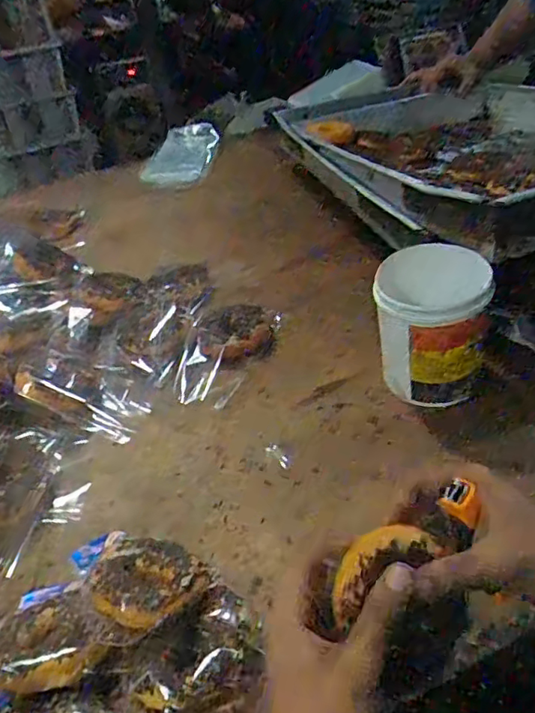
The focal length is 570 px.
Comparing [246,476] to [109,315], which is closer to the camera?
[246,476]

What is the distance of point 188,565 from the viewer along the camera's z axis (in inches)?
16.61

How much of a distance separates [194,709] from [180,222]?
971 mm

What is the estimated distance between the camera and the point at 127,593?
1.310ft

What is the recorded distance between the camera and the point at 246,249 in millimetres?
1194

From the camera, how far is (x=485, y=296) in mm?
508

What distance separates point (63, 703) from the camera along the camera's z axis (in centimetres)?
37.8

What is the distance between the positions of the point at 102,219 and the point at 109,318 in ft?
1.696

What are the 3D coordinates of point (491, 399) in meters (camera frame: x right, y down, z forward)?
(0.222, 0.043, 0.568)

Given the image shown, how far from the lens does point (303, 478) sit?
53.4cm

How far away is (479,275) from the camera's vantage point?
0.520 metres

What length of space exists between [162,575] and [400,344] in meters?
0.294

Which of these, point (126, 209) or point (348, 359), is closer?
point (348, 359)

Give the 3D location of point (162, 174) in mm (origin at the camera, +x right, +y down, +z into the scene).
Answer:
(-208, -360, 1131)

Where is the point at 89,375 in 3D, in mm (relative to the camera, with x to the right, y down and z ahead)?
(-203, 22, 652)

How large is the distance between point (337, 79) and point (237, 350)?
2.985 feet

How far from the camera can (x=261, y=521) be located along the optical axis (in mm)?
503

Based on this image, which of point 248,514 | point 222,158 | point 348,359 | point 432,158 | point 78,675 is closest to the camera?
point 78,675

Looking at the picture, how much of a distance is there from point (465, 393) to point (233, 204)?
28.34 inches

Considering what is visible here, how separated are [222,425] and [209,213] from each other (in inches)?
27.44

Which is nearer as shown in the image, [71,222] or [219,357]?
[219,357]

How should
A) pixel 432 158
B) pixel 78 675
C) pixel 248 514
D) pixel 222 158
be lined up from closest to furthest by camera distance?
pixel 78 675 < pixel 248 514 < pixel 432 158 < pixel 222 158

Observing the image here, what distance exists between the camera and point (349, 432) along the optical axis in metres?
0.573
